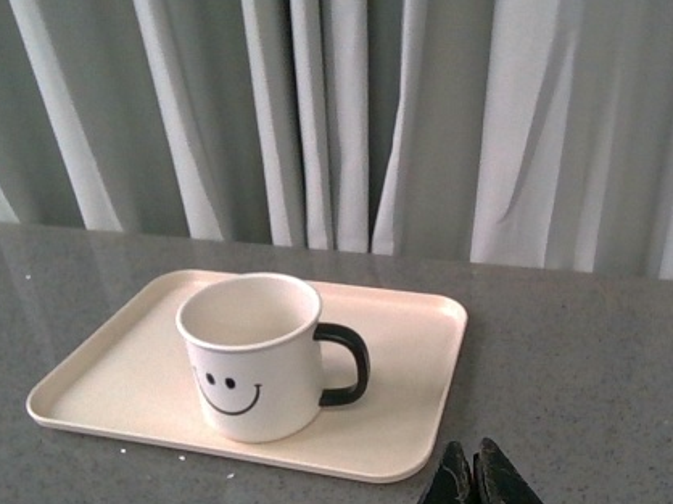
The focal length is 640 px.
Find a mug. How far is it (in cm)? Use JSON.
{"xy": [269, 359], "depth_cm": 39.8}
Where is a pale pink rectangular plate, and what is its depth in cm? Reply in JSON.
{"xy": [123, 387], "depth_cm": 49.8}
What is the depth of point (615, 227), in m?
0.631
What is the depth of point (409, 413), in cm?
47.1
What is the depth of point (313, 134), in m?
0.620
